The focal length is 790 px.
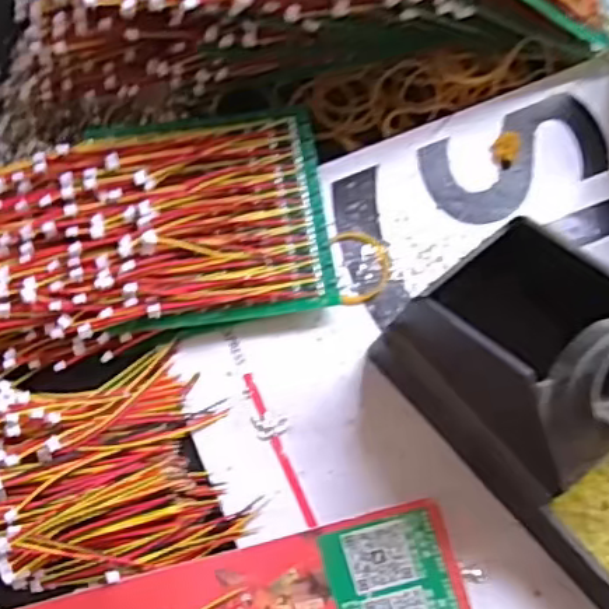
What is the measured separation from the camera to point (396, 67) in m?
0.39

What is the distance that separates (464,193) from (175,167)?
0.423ft

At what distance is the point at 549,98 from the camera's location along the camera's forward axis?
1.275 ft

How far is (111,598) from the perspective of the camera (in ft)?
0.95

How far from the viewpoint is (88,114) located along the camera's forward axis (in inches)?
14.54

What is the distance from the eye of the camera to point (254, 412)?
32.8 cm

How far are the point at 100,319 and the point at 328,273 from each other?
0.324 feet

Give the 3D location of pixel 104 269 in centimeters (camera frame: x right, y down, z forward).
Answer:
(-8.1, -1.4, 31.7)

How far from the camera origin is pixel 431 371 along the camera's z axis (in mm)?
316

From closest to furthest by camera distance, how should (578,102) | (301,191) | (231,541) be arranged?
(231,541) → (301,191) → (578,102)

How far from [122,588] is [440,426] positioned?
0.14 metres

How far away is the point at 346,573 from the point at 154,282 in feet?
0.45

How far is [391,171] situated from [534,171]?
0.06m

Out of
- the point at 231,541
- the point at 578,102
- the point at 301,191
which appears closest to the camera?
the point at 231,541

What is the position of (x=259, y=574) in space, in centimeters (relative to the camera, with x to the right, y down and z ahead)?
(-1.8, 10.6, 30.1)

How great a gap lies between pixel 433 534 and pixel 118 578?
4.86 inches

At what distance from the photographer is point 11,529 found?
279 mm

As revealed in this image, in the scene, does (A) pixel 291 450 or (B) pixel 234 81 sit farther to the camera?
(B) pixel 234 81

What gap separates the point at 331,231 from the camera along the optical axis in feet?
1.18

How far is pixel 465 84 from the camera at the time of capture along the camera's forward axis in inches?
14.93

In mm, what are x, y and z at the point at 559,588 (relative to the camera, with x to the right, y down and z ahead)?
(98, 111, 313)

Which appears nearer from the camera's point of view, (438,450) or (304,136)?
(438,450)

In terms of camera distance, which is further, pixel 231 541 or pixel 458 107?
pixel 458 107
